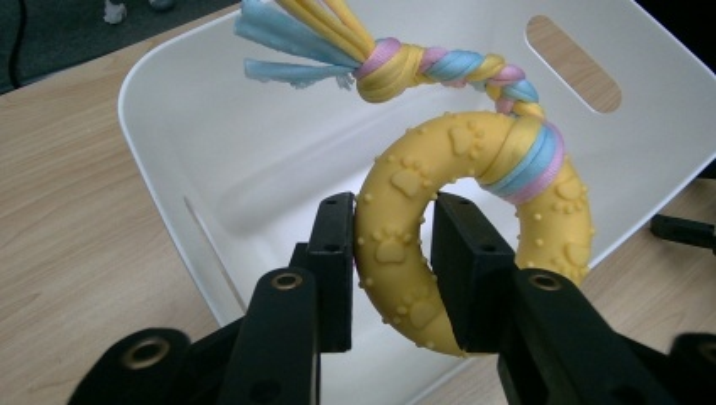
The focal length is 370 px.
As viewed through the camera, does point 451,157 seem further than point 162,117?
No

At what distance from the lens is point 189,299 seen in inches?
10.42

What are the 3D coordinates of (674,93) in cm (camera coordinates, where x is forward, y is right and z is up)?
(20.3, 17.7, 6.1)

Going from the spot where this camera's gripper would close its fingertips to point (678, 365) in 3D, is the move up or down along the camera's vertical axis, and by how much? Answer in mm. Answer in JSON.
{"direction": "down", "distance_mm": 18}

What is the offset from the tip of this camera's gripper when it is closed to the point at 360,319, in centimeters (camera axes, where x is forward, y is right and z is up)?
(15.0, -0.8, -7.7)

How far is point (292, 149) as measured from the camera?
0.295 metres

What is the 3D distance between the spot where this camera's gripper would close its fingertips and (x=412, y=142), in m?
0.033

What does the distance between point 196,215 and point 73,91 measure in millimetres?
233

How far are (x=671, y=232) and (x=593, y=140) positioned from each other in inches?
4.68

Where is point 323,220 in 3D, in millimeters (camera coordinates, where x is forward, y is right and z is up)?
(89, -8, -4)

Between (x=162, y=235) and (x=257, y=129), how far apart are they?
0.114 meters

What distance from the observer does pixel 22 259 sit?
264 millimetres

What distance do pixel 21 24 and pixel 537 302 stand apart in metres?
1.598

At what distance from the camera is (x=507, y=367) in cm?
7.2

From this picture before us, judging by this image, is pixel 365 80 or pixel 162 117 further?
pixel 162 117

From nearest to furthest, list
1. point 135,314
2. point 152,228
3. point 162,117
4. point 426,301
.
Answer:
point 426,301 → point 162,117 → point 135,314 → point 152,228

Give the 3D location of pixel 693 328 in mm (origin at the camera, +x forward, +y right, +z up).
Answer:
(292, 268, -100)

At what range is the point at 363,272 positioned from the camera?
0.088 meters

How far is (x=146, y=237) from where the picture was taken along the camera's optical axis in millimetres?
278

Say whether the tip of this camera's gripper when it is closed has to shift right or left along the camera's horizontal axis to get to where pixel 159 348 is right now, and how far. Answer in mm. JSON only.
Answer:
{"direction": "left", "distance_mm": 41}

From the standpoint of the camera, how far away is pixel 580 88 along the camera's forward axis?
37.0 centimetres

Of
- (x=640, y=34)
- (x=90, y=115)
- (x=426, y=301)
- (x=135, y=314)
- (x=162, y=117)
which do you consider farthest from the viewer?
(x=90, y=115)

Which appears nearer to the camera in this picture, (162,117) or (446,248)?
(446,248)

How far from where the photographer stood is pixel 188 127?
0.200 m

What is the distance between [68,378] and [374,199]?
0.274 metres

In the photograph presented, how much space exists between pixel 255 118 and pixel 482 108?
19.7cm

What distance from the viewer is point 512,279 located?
0.071 m
